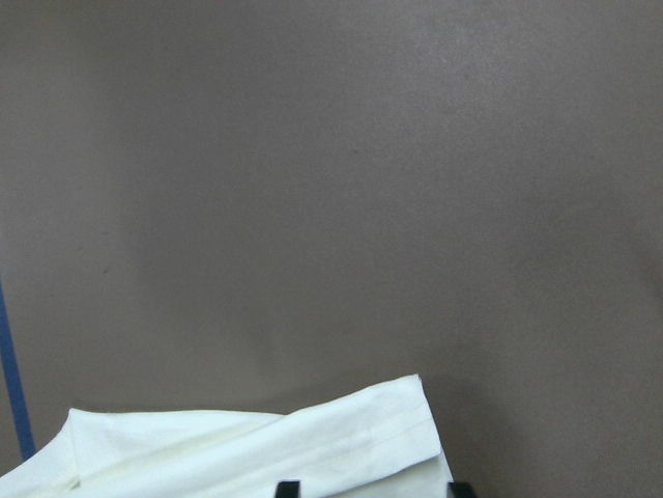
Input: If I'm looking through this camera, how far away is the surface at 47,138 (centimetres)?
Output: Roughly 28.1 cm from the viewpoint.
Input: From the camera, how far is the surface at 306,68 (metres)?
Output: It's 0.248 m away.
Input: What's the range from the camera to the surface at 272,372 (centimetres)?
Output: It's 23.8 cm away.
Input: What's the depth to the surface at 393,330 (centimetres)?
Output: The surface at 393,330 sits about 22.7 cm away.
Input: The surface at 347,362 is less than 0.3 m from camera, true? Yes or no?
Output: Yes
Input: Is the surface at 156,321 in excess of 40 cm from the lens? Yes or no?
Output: No
